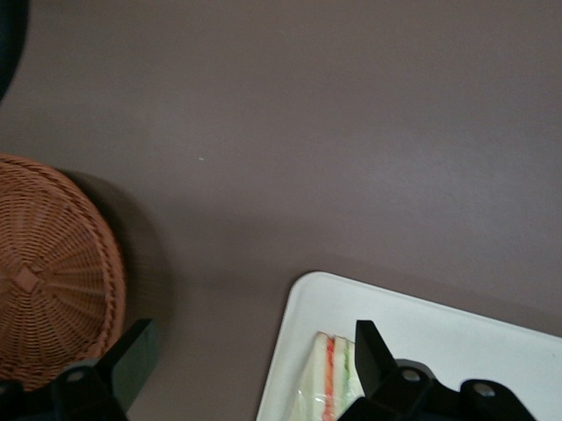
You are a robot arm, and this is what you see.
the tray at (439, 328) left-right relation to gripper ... right
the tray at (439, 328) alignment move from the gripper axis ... 0.181 m to the right, 0.102 m down
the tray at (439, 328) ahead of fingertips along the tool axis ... 0.185 m
